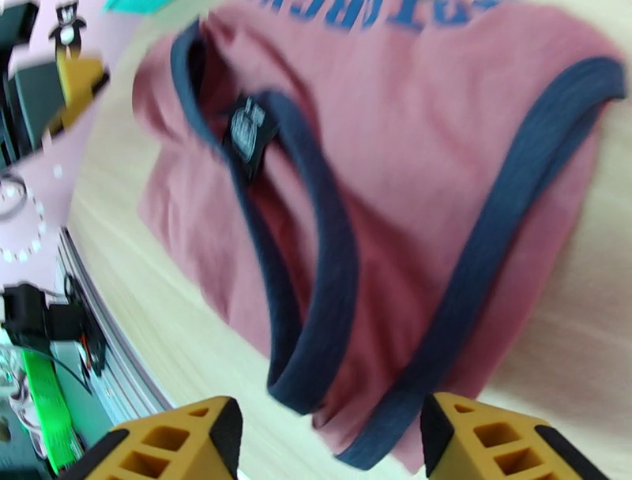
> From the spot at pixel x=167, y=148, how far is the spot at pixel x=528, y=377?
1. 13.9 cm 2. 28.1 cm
2.
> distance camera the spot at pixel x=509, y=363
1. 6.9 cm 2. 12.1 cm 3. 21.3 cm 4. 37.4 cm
2.
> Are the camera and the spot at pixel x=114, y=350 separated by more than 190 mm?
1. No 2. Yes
2.
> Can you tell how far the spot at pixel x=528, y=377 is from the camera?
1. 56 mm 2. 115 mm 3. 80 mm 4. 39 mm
2.
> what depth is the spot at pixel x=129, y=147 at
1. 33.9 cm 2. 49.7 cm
1.
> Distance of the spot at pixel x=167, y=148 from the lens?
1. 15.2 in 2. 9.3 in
2.
